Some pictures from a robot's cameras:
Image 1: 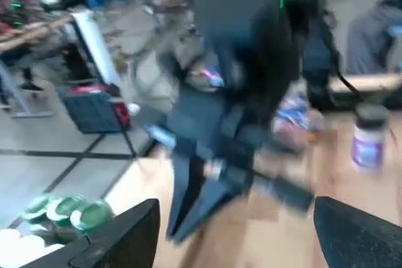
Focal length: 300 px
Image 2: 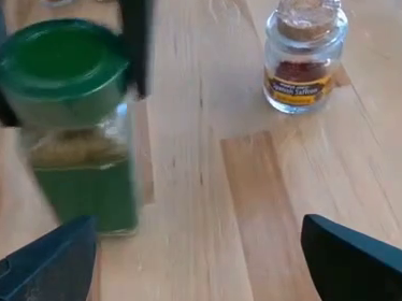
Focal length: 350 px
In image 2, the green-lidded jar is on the left.
